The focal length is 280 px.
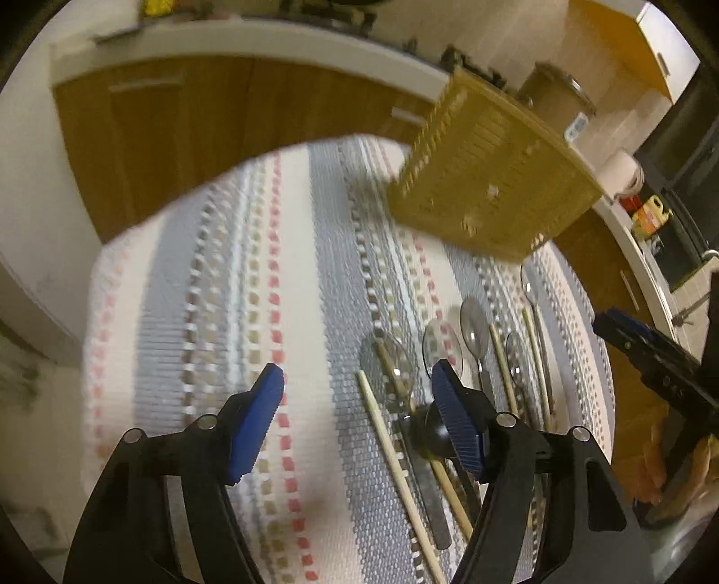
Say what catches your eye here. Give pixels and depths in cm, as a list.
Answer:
- striped woven cloth (188, 314): 14.9 cm
- black ladle (427, 431): 14.9 cm

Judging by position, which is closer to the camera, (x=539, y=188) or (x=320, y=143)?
(x=539, y=188)

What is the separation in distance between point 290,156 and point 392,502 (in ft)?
1.002

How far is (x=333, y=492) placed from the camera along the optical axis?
129 millimetres

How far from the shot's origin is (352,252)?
0.214m

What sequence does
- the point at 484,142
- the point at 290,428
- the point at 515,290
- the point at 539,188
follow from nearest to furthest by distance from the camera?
1. the point at 290,428
2. the point at 484,142
3. the point at 539,188
4. the point at 515,290

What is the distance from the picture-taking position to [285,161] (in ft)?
0.791

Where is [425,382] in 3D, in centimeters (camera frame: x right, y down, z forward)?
(4.6, 5.9, 18.3)

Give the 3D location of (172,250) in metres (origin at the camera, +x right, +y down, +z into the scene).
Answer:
(-0.133, -0.033, 0.162)

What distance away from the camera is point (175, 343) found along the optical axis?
13.8 centimetres

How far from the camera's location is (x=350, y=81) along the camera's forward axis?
31.7 cm

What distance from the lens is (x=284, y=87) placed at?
0.311m

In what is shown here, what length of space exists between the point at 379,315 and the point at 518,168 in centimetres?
16.3

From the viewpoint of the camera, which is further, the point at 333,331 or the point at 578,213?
the point at 578,213

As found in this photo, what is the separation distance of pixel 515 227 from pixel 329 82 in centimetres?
32.6

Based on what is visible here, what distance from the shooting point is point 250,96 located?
0.312 m

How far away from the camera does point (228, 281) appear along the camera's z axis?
16.8 cm

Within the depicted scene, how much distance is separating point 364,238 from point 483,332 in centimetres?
13.1
